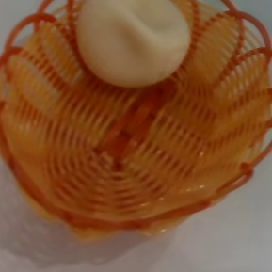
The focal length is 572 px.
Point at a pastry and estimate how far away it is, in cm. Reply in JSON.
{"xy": [133, 30], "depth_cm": 27.8}
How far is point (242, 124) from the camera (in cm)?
29.2
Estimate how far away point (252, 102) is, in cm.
30.2
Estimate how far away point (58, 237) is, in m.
0.263
